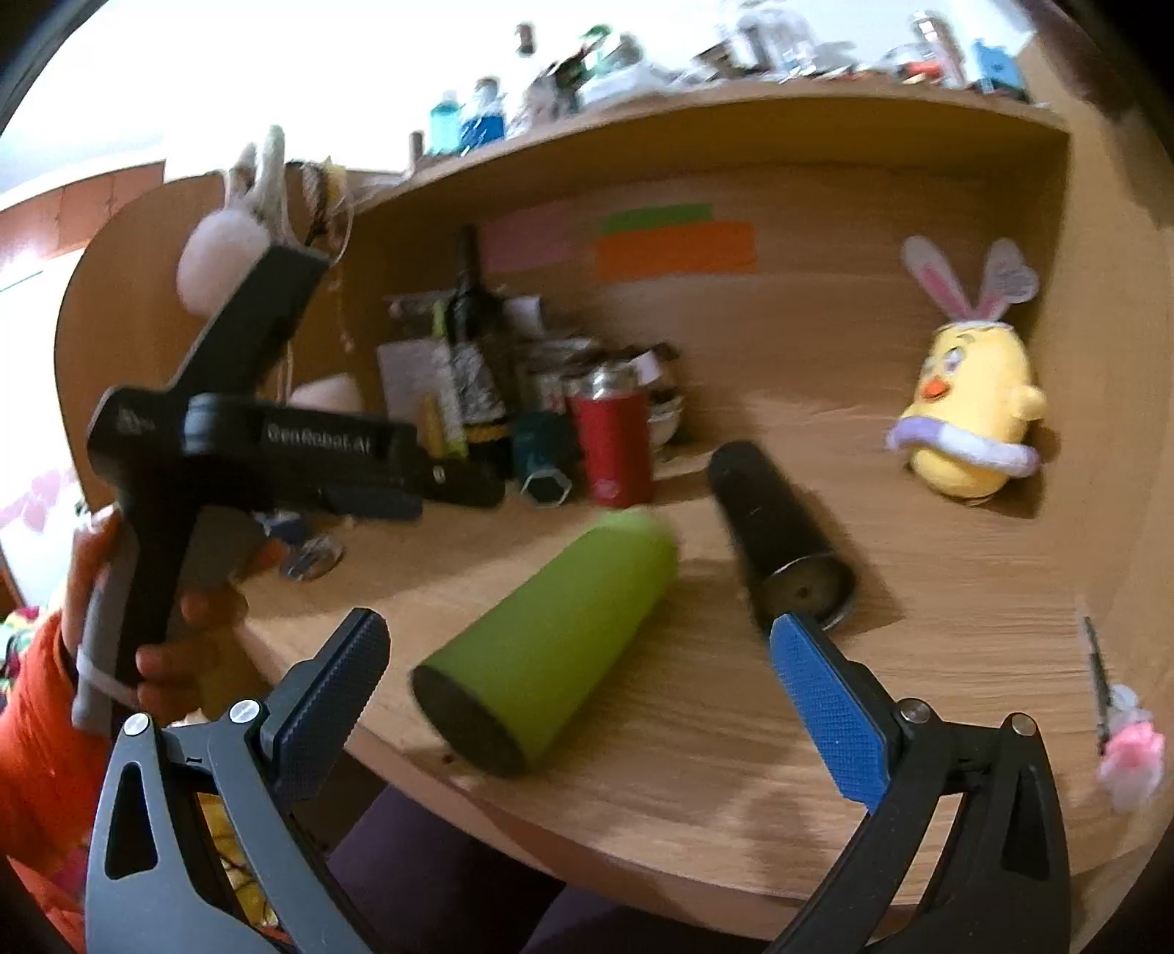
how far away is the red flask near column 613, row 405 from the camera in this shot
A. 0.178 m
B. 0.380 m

B.

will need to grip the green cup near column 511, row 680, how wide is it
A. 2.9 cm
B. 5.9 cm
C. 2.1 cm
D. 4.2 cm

B.

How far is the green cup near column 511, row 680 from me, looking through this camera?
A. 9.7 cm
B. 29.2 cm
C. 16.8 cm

C.

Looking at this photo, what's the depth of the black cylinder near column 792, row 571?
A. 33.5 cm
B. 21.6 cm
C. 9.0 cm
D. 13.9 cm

B.

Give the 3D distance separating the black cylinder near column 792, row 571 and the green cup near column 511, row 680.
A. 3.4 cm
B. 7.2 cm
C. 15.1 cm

C.

